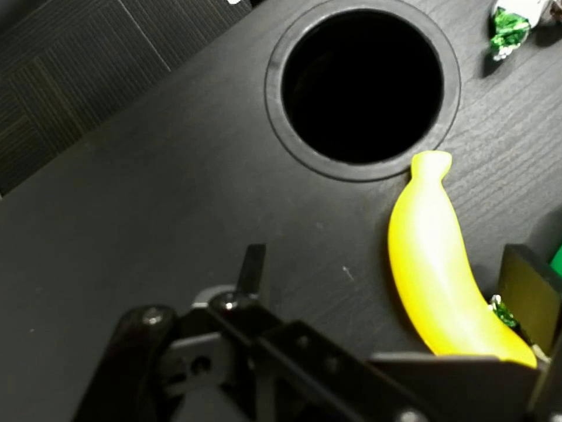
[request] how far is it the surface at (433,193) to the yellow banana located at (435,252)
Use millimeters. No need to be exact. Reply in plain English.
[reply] The surface at (433,193) and the yellow banana located at (435,252) are 27 mm apart.
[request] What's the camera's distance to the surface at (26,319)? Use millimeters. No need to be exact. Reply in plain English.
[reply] The surface at (26,319) appears at a camera distance of 207 mm.
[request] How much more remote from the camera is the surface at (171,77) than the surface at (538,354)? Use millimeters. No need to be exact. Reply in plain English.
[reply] Behind the surface at (538,354), at a greater camera distance, sits the surface at (171,77), by 45 mm.
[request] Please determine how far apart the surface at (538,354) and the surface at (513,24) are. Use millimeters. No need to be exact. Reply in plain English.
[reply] A string stretched from the surface at (538,354) to the surface at (513,24) would measure 140 mm.
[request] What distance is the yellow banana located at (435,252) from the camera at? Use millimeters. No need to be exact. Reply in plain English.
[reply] The distance between the lens and the yellow banana located at (435,252) is 173 mm.
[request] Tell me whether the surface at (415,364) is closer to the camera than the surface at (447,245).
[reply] yes
